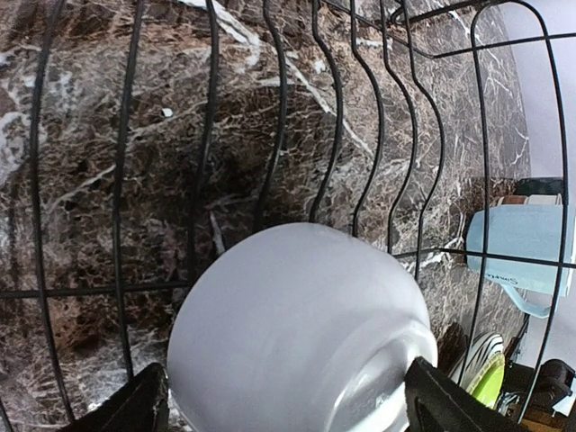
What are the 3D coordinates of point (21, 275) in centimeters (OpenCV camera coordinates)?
(-9.7, 2.2, 8.6)

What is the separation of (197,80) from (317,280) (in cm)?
9.5

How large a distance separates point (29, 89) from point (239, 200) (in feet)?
0.33

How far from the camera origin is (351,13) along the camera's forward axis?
16.8cm

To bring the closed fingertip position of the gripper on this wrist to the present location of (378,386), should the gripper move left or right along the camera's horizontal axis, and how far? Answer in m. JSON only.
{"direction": "right", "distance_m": 0.027}

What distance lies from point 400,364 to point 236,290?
57 mm

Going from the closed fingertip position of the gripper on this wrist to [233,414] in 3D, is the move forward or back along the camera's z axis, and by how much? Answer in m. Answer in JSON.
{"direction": "back", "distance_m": 0.018}

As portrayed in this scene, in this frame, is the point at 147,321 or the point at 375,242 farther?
the point at 375,242

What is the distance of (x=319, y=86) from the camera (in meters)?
0.16

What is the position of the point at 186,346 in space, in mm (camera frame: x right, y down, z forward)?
(-29, 40, 87)

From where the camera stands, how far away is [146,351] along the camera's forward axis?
4.50 inches

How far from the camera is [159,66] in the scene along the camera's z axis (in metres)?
0.11

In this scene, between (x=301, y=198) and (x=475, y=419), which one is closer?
(x=475, y=419)

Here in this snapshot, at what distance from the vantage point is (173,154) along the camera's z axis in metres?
0.12

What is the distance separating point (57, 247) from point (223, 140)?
8.2 centimetres

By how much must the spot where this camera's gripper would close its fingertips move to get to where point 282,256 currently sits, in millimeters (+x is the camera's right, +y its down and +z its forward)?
(-2, -42, 1)

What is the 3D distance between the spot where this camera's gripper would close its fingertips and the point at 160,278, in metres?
0.06

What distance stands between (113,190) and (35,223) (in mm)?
34

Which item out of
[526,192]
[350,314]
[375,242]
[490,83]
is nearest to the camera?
[350,314]

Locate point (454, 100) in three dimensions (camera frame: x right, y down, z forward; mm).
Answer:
(165, -111, 248)

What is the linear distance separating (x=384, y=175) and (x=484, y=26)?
1.216 feet

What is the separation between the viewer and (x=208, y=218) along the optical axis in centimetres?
12.8

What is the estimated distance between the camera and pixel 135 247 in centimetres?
11.1

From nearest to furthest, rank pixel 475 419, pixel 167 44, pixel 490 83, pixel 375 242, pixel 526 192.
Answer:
pixel 475 419 < pixel 167 44 < pixel 375 242 < pixel 490 83 < pixel 526 192

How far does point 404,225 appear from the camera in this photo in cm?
20.5

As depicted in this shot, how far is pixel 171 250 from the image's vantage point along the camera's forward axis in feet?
0.39

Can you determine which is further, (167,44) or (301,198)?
(301,198)
